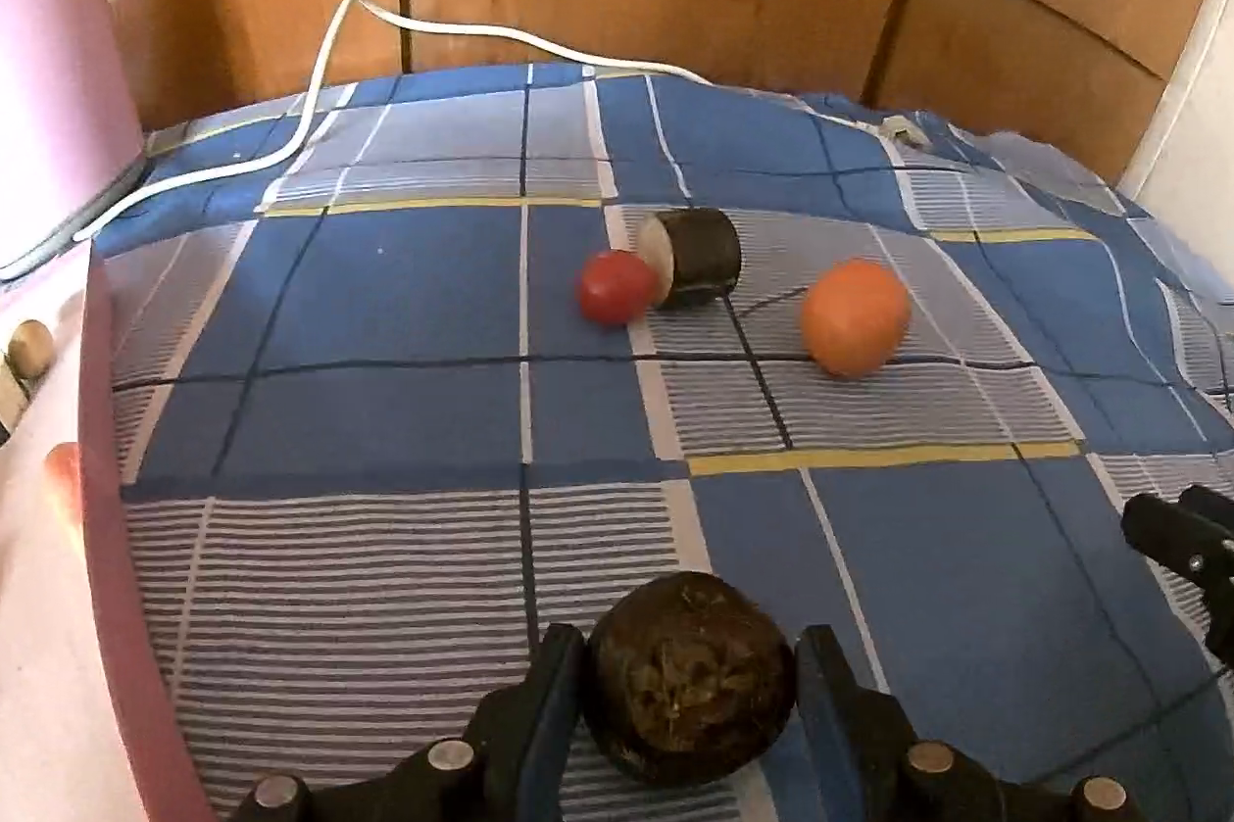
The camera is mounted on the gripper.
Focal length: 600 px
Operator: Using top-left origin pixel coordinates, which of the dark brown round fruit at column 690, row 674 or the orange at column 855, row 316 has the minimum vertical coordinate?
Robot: the orange
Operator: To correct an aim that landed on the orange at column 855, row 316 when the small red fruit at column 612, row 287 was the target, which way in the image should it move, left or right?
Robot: left
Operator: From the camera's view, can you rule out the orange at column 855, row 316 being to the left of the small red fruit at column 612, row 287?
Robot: yes
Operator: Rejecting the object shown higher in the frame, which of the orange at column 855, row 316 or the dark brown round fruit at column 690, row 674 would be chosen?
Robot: the dark brown round fruit
